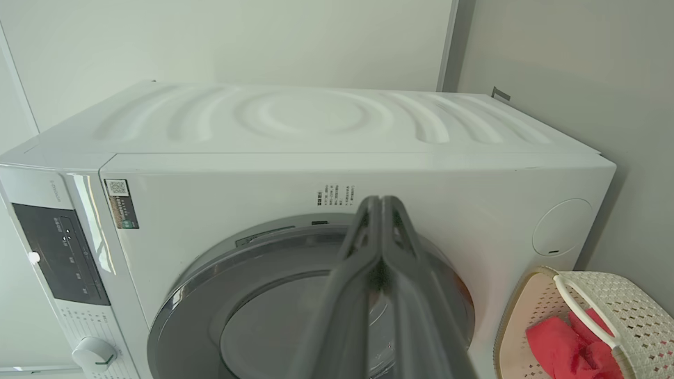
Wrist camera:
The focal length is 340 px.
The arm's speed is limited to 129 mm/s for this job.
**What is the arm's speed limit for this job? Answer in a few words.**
129 mm/s

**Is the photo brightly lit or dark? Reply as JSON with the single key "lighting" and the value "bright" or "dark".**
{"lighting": "bright"}

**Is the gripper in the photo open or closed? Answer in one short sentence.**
The gripper is closed, with its fingertips together.

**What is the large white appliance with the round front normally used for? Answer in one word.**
Laundry

**What distance separates the basket at pixel column 661, row 343 from the spot at pixel column 373, row 52 (centimetres)? Answer in JSON.**
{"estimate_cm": 79.6}

